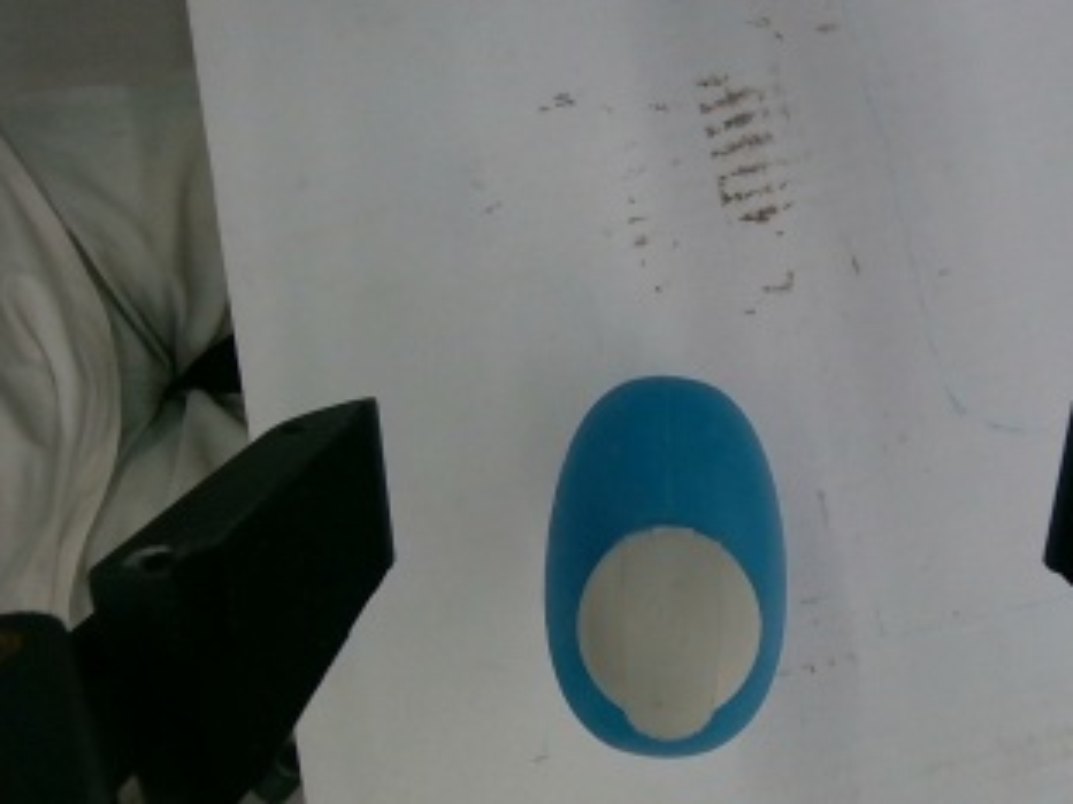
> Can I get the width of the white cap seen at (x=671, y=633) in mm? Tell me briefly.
Around 33 mm, I'd say.
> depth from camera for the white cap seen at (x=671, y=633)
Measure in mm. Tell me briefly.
Around 124 mm.
